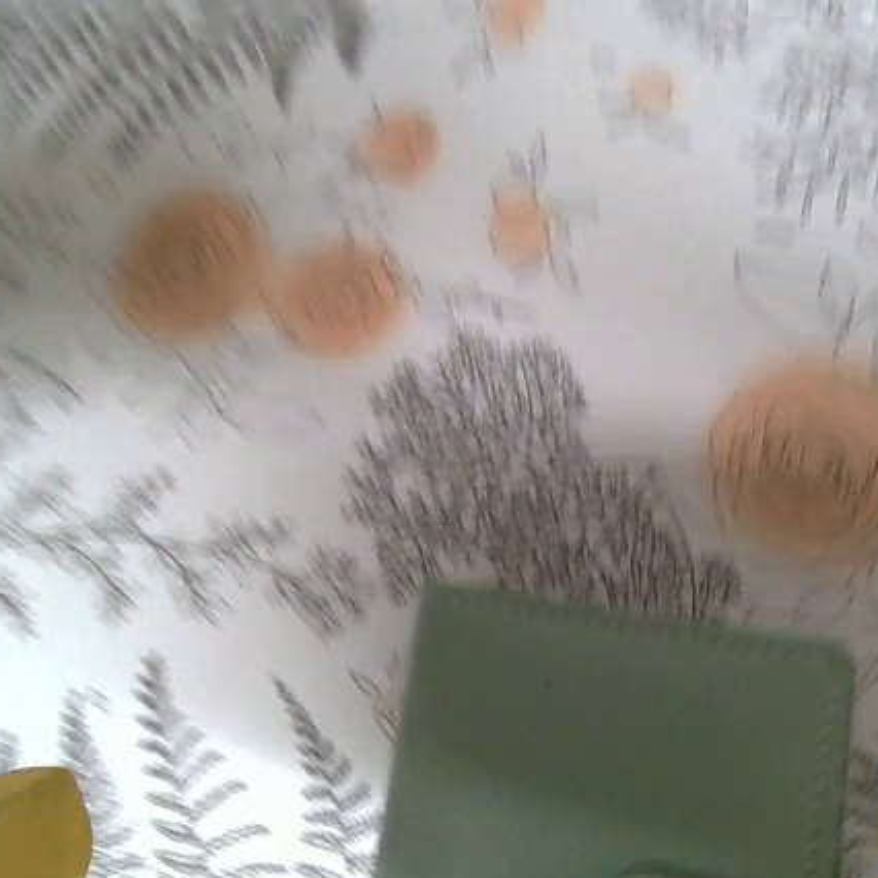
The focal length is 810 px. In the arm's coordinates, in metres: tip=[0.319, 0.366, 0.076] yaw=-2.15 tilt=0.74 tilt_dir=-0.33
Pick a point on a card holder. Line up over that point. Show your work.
Card holder: pixel (615, 765)
Spot straight below the gripper: (543, 774)
Gap right in the picture ≈ 0.012 m
Gap up in the picture ≈ 0.002 m
Picture right, in the arm's axes = (cos(yaw), sin(yaw)) = (cos(-2.15), sin(-2.15)) = (-0.547, -0.837)
Picture up, in the arm's axes = (-sin(yaw), cos(yaw)) = (0.837, -0.547)
Move = gap right × picture right + gap up × picture up = 0.012 × (-0.547, -0.837) + 0.002 × (0.837, -0.547) = (-0.005, -0.011) m
New position = tip + move = (0.319, 0.366) + (-0.005, -0.011) = (0.314, 0.355) m
Length of the move = √((-0.005)² + (-0.011)²) = 0.012 m
Lined up already (within 0.02 m)? 0.012 < 0.02, so yes
